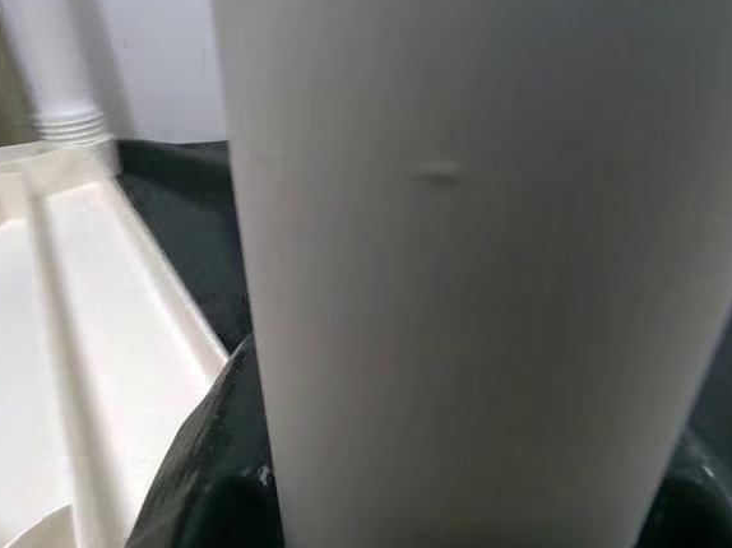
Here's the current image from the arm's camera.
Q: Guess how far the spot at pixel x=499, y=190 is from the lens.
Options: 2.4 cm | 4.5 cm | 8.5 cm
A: 4.5 cm
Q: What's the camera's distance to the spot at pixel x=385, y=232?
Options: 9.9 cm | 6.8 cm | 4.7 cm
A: 4.7 cm
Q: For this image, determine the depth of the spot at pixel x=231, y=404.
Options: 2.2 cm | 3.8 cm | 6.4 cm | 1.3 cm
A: 6.4 cm
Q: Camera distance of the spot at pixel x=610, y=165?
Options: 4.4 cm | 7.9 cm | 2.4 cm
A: 4.4 cm
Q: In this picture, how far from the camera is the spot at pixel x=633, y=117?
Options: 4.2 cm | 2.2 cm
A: 4.2 cm
